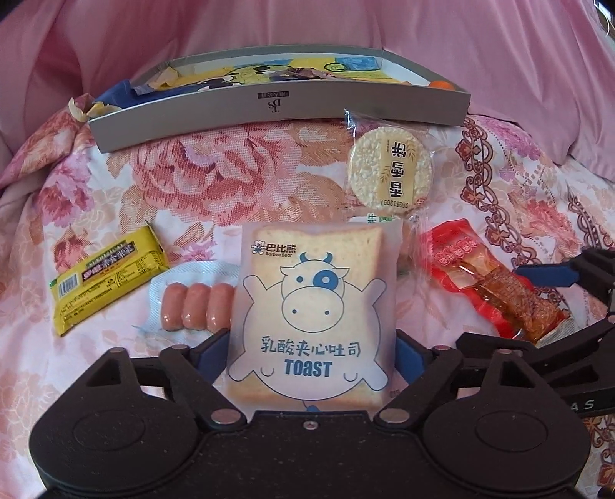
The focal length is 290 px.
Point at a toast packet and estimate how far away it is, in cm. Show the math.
Position in the image: (311, 303)
Opposite edges: (232, 308), (394, 318)
Span in pixels = √((394 - 232)² + (318 - 308)²) = 162 px
True span ≈ 8.2 cm
Depth = focal length × true span / span in pixels = 290 × 8.2 / 162 = 14.7 cm
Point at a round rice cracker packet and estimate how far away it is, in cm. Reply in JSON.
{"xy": [390, 169], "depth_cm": 21.3}
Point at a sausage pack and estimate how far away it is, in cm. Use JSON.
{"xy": [196, 303], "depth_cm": 16.4}
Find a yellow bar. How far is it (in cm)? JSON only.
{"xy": [107, 276], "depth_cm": 17.3}
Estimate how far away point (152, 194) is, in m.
0.216
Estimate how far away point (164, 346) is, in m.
0.154
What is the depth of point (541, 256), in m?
0.205
